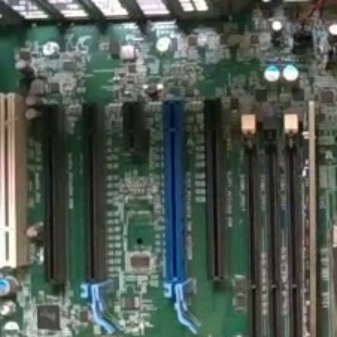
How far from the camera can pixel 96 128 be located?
0.303 metres

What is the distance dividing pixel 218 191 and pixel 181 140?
0.032 meters

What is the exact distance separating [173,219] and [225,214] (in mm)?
26

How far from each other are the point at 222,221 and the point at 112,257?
0.060 metres

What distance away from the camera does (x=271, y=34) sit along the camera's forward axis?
29.5 centimetres

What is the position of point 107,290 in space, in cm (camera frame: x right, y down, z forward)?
(-2.9, 6.2, 30.4)

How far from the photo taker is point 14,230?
0.301 meters

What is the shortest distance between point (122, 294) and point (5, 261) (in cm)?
5.9

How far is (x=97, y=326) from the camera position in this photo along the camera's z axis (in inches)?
12.05

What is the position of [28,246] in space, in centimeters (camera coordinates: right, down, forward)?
(-6.9, 4.0, 31.3)

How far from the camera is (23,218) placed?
0.309 metres

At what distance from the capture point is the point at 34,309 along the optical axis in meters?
0.313

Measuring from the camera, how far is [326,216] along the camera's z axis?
0.287 meters

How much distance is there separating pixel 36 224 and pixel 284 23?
16.3 cm

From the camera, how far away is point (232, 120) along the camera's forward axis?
0.299 metres

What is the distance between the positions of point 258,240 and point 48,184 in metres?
0.109

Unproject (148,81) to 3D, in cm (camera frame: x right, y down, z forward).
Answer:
(-0.9, -4.5, 30.9)

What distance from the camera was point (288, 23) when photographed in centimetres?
29.7
